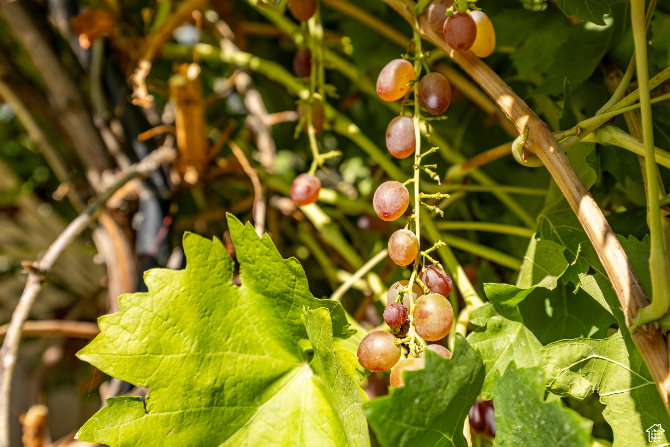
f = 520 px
What's the distance to the grape stem at (417, 160) from the camera position?
(a) 20.7 cm (b) 52.6 cm (c) 33.0 cm (d) 13.0 cm
a
How far does the grape at (433, 317) lie from the point of view of this shot?
(a) 85.5 cm (b) 18.6 cm (c) 31.0 cm (d) 51.5 cm
b
What's the distance from my viewpoint to the ripening grape at (483, 35)?
(a) 20.5 cm (b) 32.6 cm (c) 52.0 cm (d) 82.8 cm
a
depth from camera for the surface at (668, 123)
(a) 87.7 cm (b) 170.9 cm (c) 23.1 cm (d) 45.0 cm
c
How far back from the lens is the grape bunch stalk at (393, 204)?
(a) 10.5 cm (b) 20.4 cm
b
Which is nearer to us in this shot, the surface at (206, 381) or the surface at (371, 348)?
(a) the surface at (206, 381) (b) the surface at (371, 348)
b
